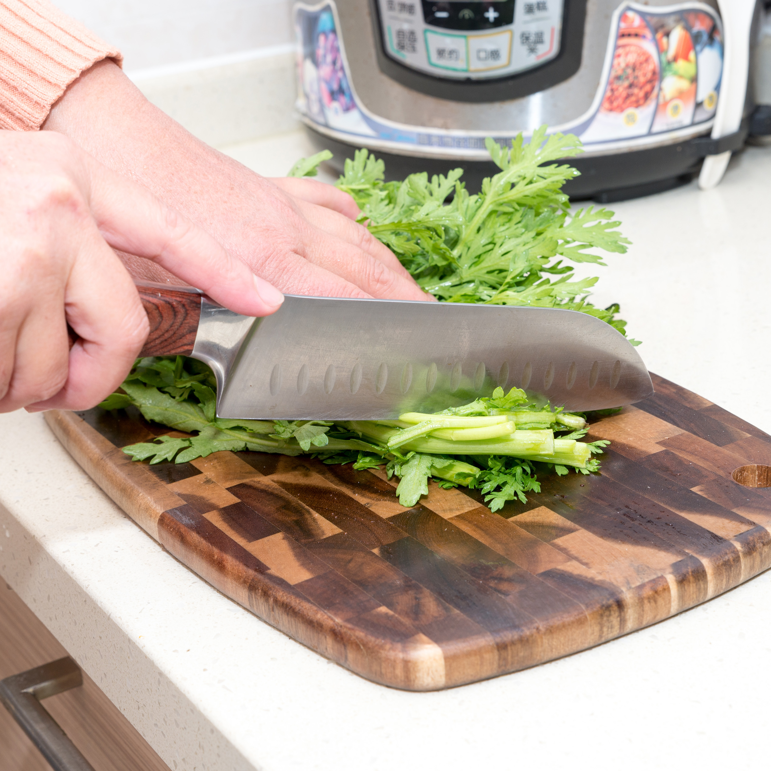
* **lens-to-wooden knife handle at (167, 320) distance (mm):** 513
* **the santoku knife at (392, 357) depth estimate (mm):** 556
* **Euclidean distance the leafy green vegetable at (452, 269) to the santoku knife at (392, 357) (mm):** 126
